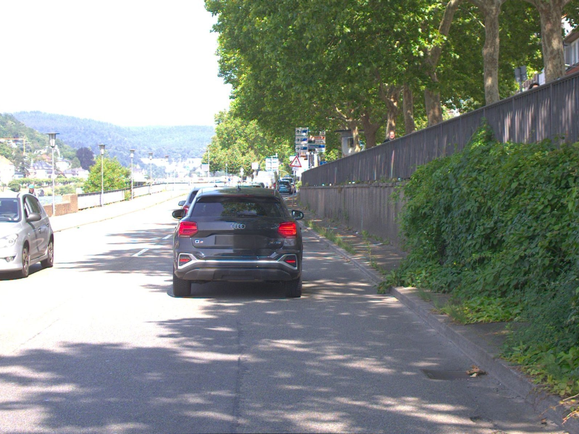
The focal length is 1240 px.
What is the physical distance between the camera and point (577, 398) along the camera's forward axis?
8.19 m

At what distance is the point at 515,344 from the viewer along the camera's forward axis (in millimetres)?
10999

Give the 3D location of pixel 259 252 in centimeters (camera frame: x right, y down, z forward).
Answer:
(-39, 47, 1617)

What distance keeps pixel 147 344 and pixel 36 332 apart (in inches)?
61.9

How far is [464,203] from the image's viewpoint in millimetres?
16386

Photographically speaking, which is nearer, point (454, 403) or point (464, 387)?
point (454, 403)

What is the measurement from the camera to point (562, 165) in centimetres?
1203

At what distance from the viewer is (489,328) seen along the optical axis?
12.5 meters

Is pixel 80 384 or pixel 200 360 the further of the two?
pixel 200 360

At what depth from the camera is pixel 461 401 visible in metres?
9.35

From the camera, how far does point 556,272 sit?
11558 millimetres

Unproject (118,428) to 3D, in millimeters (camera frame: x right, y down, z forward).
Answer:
(-1087, 1331, 7854)

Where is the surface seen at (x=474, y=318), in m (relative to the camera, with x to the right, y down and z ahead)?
(1.88, 1.03, 12.67)

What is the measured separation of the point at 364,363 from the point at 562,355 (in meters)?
2.16

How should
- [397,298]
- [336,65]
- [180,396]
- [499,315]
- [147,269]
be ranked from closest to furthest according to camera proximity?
[180,396], [499,315], [397,298], [147,269], [336,65]

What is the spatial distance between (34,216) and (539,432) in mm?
16198

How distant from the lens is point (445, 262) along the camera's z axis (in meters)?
18.2

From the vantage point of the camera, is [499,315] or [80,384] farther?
[499,315]

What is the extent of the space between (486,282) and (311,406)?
632cm

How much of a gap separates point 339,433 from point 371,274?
44.8 feet

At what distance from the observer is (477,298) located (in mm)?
14507

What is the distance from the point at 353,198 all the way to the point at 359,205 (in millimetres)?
2766

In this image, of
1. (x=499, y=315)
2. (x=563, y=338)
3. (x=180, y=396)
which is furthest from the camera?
(x=499, y=315)
